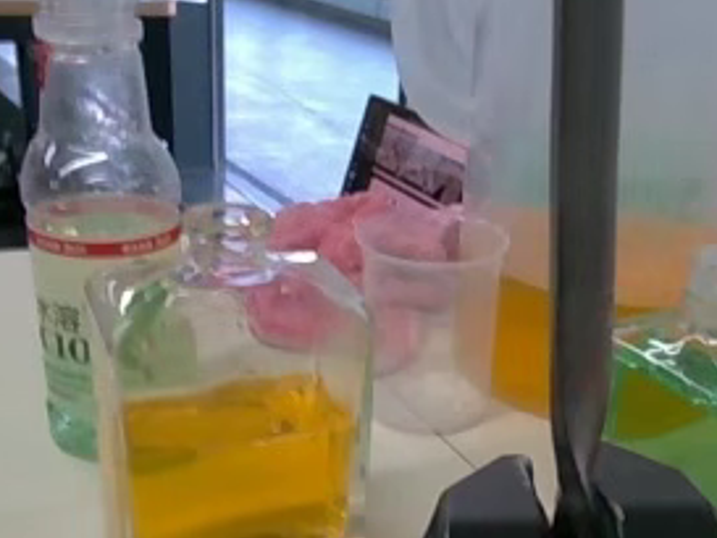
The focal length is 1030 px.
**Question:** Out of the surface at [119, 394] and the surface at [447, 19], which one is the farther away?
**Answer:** surface at [447, 19]

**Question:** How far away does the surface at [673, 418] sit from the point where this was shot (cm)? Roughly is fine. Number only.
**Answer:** 38

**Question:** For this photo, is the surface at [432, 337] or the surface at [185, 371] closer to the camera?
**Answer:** surface at [185, 371]

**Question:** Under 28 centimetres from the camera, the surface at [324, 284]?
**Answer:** No.

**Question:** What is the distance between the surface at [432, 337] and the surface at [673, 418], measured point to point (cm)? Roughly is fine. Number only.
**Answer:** 14

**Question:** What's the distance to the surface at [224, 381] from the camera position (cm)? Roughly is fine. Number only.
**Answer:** 35

